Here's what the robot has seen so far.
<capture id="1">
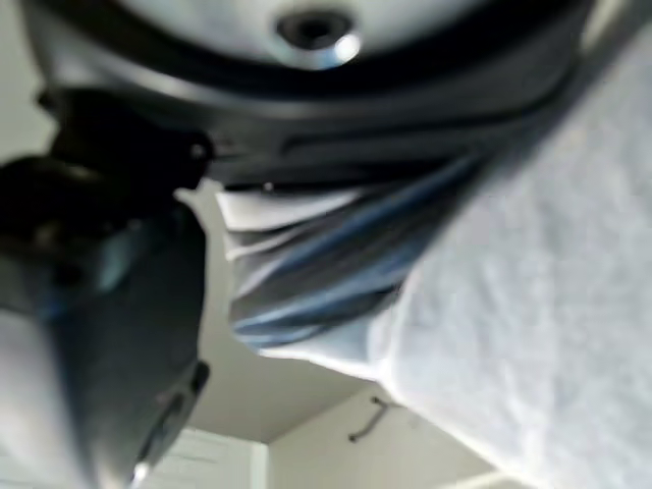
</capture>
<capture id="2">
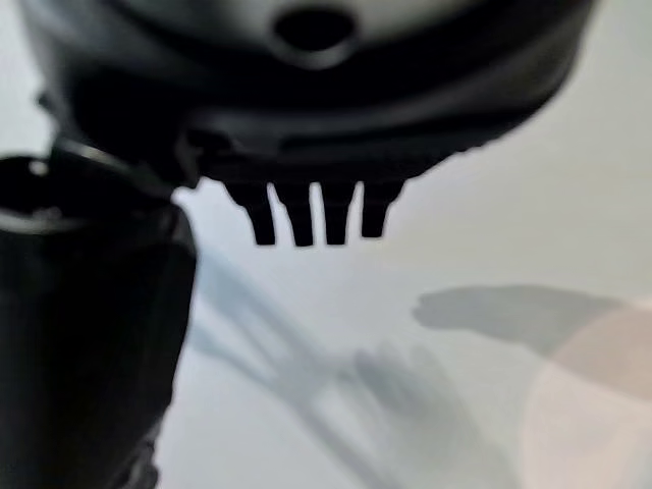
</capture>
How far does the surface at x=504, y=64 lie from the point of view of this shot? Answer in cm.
About 4.9 cm.
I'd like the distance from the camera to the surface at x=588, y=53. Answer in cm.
About 19.8 cm.
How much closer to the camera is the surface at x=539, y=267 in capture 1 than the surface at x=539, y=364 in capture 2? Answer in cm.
16.7 cm.
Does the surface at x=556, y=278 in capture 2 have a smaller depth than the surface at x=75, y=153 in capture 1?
No.
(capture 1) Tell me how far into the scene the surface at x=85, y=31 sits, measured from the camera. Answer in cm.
About 4.2 cm.
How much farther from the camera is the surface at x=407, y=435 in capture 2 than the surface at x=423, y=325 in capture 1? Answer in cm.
20.5 cm.
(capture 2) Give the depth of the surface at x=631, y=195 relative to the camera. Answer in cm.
About 19.7 cm.
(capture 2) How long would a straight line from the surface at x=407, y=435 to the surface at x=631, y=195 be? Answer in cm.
About 25.2 cm.
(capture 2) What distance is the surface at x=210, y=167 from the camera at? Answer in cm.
About 6.8 cm.
